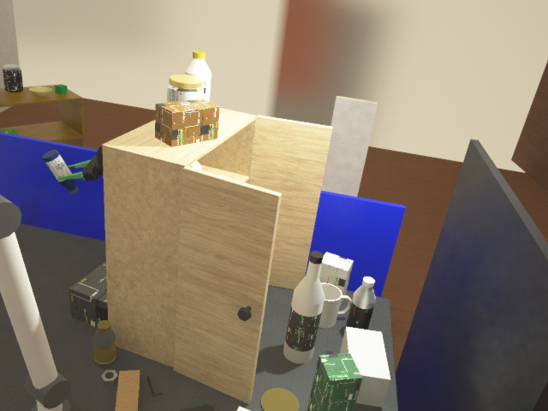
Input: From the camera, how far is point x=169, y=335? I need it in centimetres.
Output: 112.9 cm or so.
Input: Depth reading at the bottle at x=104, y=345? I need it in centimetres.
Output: Looks like 110.6 cm.
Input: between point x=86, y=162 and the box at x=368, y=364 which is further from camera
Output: Point x=86, y=162, I'd say.
